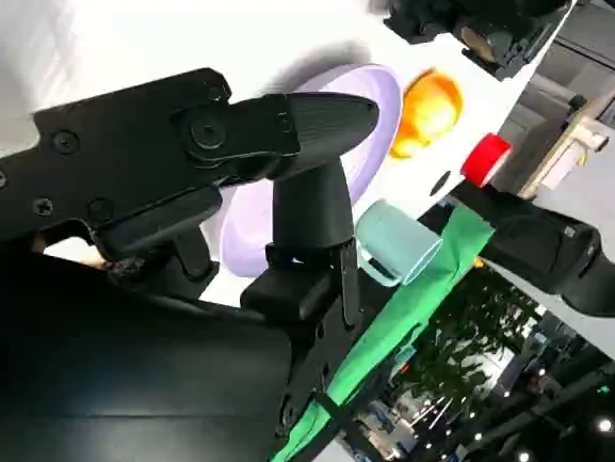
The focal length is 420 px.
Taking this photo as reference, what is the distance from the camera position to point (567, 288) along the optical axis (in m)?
1.427

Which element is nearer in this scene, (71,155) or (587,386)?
(71,155)

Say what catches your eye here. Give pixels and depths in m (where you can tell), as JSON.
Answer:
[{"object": "plate", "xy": [379, 139]}, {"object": "mug", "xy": [395, 247], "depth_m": 0.532}]

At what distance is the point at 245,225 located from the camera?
12.43 inches

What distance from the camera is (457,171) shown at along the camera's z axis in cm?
79.7

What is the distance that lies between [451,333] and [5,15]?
16.053 feet

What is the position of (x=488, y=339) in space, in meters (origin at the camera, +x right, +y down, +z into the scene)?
(1.987, 1.197, 4.580)

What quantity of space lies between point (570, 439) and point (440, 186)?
4.924 m

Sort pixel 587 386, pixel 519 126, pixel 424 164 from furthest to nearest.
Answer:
pixel 587 386
pixel 519 126
pixel 424 164

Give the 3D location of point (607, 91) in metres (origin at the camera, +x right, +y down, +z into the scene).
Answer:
(1.382, -0.646, 1.948)

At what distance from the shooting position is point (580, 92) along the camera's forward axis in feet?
6.595

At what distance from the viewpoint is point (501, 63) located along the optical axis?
0.770ft

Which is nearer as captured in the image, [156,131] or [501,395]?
[156,131]

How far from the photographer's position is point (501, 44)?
8.66 inches

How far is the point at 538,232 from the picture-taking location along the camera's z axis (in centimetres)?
146.4

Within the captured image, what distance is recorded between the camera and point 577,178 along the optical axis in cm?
210.0

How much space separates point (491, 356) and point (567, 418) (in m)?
0.983

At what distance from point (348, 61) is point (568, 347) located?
5295 mm
